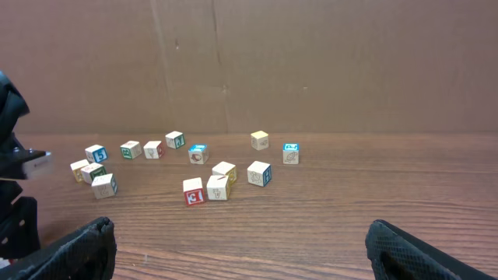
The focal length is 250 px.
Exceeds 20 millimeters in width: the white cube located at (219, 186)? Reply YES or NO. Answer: YES
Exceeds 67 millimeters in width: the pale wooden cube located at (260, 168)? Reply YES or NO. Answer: NO
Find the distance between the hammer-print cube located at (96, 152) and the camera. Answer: about 539 millimeters
